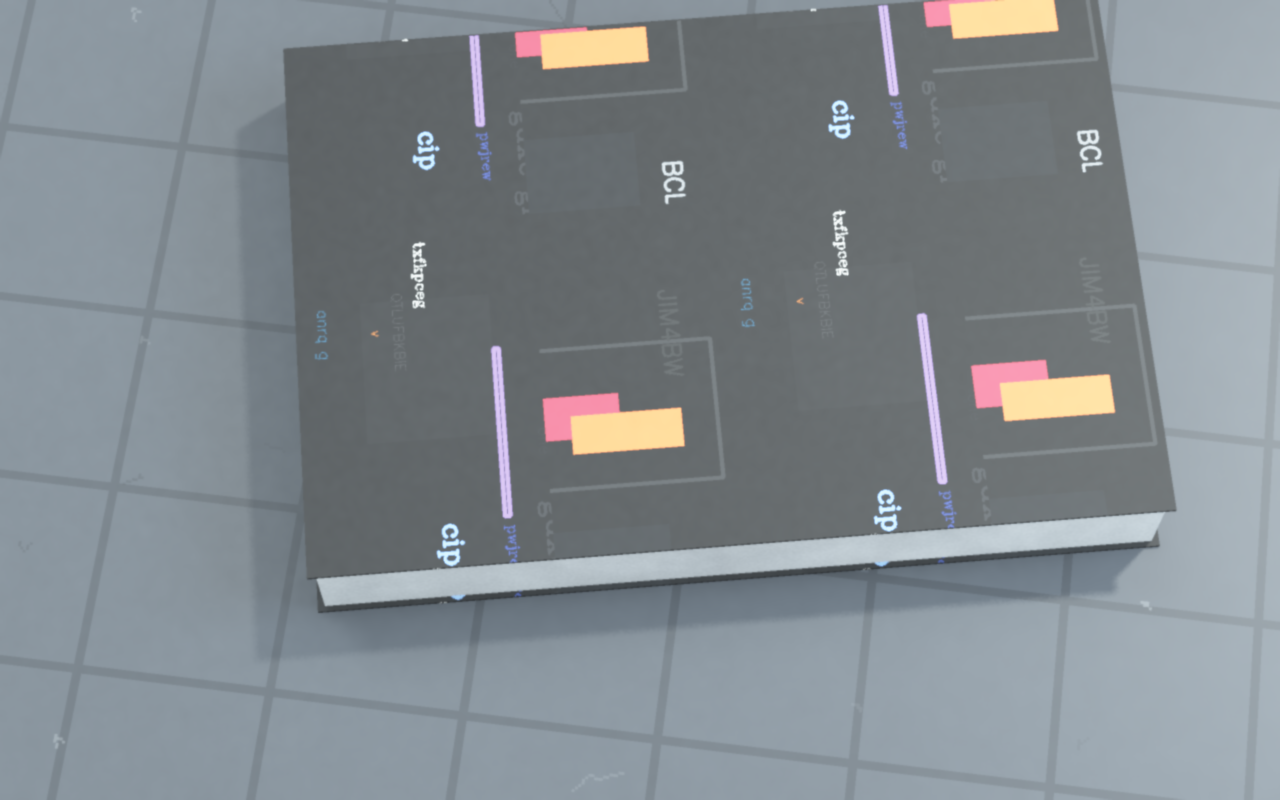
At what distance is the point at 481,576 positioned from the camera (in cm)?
79.6

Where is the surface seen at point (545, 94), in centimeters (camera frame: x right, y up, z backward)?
(-2.5, 8.2, -83.1)

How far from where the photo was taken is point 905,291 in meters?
0.81

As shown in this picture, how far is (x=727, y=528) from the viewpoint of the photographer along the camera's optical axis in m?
0.79

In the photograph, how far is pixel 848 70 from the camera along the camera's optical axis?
2.733 ft

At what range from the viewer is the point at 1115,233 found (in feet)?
2.67

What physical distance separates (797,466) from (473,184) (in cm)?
11.6

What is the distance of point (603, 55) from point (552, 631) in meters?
0.16

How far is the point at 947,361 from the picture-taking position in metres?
0.80

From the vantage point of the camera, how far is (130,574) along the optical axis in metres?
0.81

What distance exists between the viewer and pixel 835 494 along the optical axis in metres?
0.79

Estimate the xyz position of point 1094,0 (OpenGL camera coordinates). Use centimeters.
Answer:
(12.3, 10.8, -84.1)

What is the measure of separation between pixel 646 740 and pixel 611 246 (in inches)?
5.10

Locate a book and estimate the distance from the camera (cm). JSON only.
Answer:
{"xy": [716, 302], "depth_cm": 80.8}

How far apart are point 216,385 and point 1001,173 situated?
0.22 m
